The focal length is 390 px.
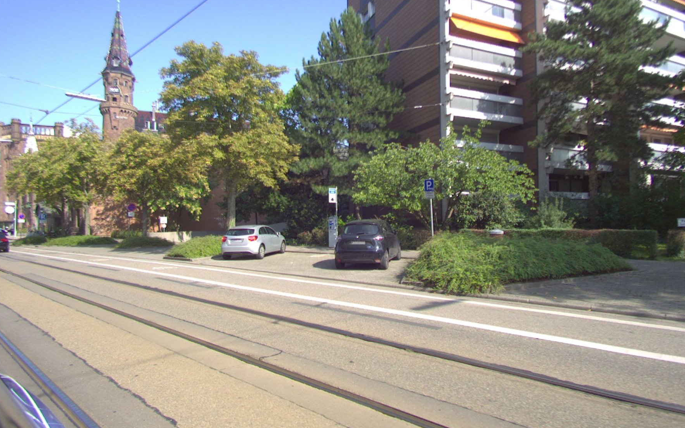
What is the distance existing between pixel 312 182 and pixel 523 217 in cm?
1163

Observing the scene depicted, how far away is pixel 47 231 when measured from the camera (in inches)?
1920

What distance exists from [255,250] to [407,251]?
271 inches

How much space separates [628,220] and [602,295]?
1365 centimetres

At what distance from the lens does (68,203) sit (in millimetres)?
41051

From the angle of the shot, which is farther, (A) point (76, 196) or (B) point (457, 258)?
(A) point (76, 196)

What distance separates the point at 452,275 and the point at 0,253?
2830cm

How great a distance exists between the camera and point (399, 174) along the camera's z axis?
18504 mm

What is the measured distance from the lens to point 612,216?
17888 millimetres

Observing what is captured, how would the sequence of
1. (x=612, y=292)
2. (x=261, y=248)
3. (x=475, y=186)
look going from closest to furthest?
(x=612, y=292) → (x=475, y=186) → (x=261, y=248)

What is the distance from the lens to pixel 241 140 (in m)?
19.2

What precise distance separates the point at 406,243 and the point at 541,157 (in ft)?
32.3

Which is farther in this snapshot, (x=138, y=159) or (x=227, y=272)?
(x=138, y=159)

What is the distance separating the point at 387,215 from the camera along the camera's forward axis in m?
23.8

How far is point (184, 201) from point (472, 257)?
128 ft

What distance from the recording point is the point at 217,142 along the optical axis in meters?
19.4

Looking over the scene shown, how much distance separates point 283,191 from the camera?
24.4 meters

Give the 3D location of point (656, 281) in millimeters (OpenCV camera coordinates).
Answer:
(7045, 1467, 8658)

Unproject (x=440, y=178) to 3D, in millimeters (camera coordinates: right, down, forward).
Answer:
(4749, -1654, 18681)

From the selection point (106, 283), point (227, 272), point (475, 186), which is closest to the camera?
point (106, 283)

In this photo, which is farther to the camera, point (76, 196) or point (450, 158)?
point (76, 196)

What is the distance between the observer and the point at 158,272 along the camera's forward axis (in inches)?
517

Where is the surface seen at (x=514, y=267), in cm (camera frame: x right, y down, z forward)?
(378, 114, 847)
